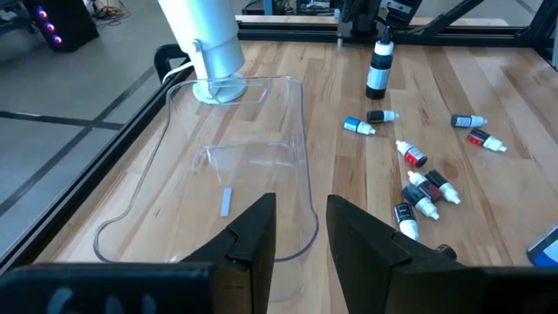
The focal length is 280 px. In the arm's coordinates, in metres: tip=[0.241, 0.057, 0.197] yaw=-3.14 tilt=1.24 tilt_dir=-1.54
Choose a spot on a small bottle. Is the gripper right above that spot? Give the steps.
Small bottle: at (479, 138)
Spot straight below the gripper: below the picture
Offset right in the picture ~ 0.261 m
Offset up in the picture ~ 0.259 m
Picture right, in the arm's axes = (cos(yaw), sin(yaw)) = (cos(-3.14), sin(-3.14)) = (-1.000, -0.002)
Picture up, in the arm's axes = (-sin(yaw), cos(yaw)) = (0.002, -1.000)
Move = offset right * picture right + offset up * picture up = 0.261 * (-1.000, -0.002) + 0.259 * (0.002, -1.000) = (-0.260, -0.260) m
Goal = tip + move = (0.241, 0.057) + (-0.260, -0.260) = (-0.019, -0.203) m
Distance to move = sqrt((-0.260)**2 + (-0.260)**2) = 0.368 m
Lined up (within 0.02 m)? 0.368 >= 0.02, so no
